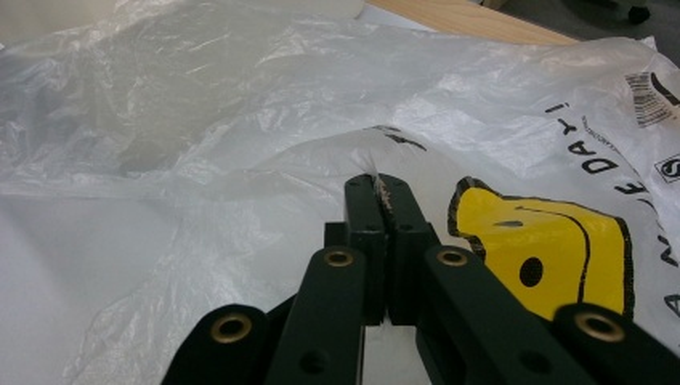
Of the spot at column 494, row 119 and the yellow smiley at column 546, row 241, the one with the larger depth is the spot at column 494, row 119.
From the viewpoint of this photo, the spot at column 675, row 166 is 19.3cm away.
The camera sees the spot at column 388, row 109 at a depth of 24.5cm.
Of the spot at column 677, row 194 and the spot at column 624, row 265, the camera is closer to the spot at column 624, row 265.
